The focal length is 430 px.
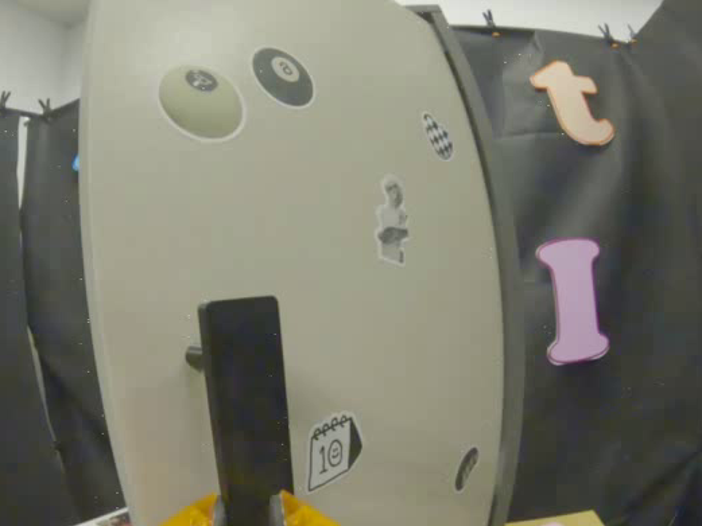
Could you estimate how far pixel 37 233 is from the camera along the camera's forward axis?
37.72 inches

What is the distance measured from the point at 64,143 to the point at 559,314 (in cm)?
139.0

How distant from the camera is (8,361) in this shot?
0.817 metres

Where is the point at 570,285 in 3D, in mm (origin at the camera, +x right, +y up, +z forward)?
(527, -38, 931)

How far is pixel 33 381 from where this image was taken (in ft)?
2.857

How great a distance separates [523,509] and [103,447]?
1.148m

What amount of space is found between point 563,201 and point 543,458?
699mm

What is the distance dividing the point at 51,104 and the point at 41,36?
2.434 ft

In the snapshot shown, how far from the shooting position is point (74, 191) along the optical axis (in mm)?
986

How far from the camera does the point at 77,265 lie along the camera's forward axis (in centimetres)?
96.5

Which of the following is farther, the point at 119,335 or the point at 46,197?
the point at 46,197

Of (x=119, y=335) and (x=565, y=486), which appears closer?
(x=119, y=335)

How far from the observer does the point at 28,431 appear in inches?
31.76

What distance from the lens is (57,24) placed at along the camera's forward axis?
1.362m

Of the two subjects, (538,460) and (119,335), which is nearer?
(119,335)

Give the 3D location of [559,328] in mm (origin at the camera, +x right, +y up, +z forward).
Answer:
(500, -151, 924)

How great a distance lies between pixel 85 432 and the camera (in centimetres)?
91.5

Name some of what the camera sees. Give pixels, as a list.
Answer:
- dark vertical bar handle (244, 431)
- shoe cabinet door (301, 229)
